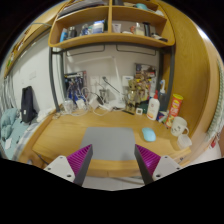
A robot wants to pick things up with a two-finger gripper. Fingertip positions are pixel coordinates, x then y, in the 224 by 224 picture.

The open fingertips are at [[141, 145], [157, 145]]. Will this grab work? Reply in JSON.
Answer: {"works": false, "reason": "misses"}

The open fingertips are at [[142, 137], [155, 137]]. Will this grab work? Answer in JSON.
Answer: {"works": true}

